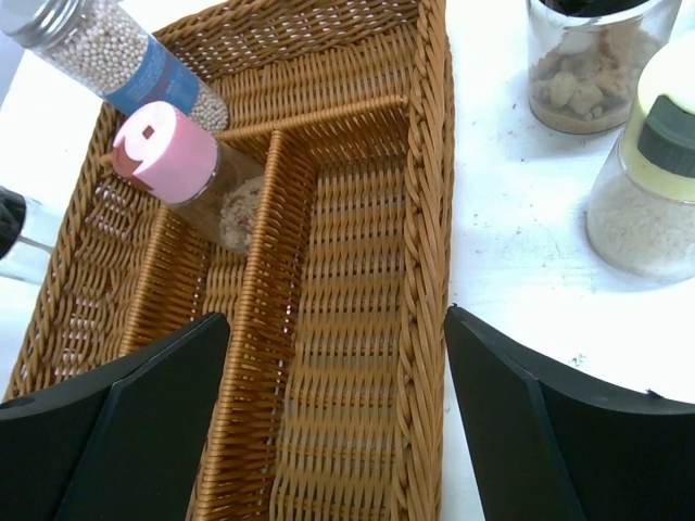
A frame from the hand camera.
**If you measured from the camera, would the point at column 134, row 492 or the point at column 124, row 199 be closer?**
In this photo, of the point at column 134, row 492 and the point at column 124, row 199, the one closer to the camera is the point at column 134, row 492.

**What's the length of the vector from the point at column 504, row 430 to the point at column 124, row 199? Give it in centimetres.**
Between the point at column 504, row 430 and the point at column 124, row 199, the distance is 36.7 centimeters.

**What's the z-distance of the point at column 62, row 308 from the camera? Give it in centimetres.**
The picture puts the point at column 62, row 308 at a depth of 31.5 centimeters.

**The point at column 199, row 351 closer than 8 centimeters to the lens? (yes/no)**
No.

